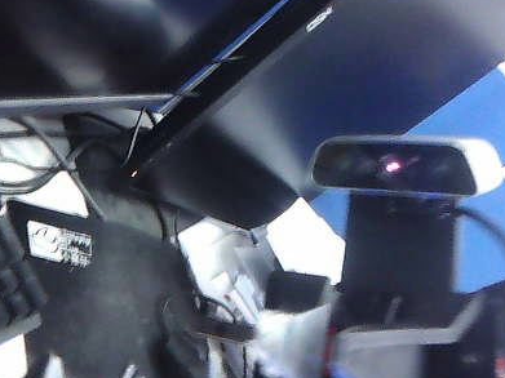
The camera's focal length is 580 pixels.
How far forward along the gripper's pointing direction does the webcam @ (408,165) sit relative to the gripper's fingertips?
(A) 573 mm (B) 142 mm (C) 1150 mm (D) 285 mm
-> (B)
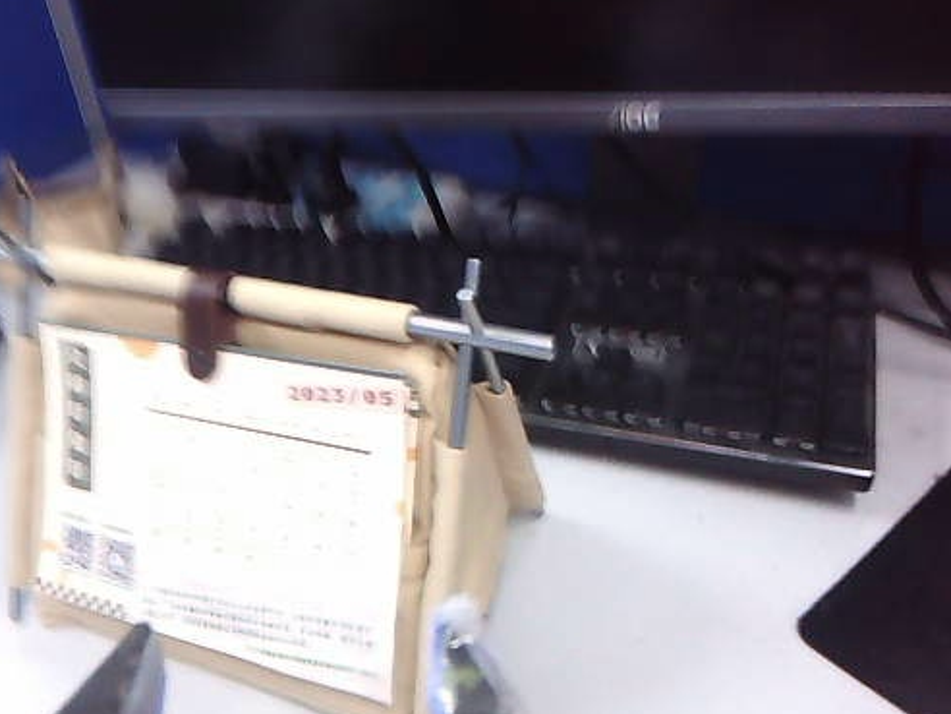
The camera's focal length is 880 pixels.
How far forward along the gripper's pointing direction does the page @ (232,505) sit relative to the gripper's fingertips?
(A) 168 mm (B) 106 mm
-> (A)
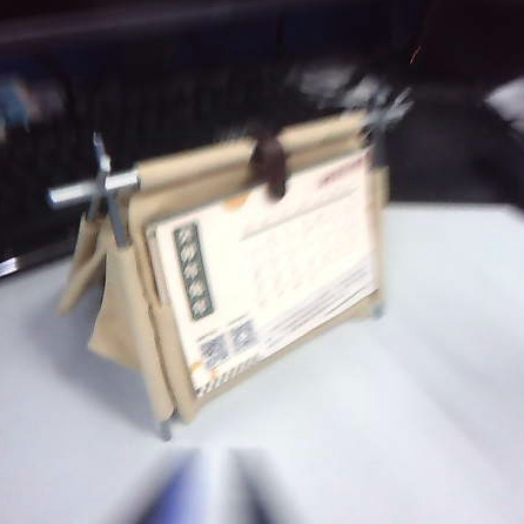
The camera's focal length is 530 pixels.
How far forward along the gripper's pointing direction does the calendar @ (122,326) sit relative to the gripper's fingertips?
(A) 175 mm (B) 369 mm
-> (A)
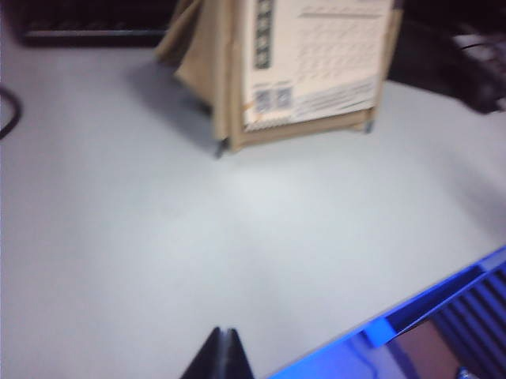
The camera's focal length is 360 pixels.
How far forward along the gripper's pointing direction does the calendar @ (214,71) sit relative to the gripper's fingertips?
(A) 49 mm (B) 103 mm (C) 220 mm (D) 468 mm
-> (C)
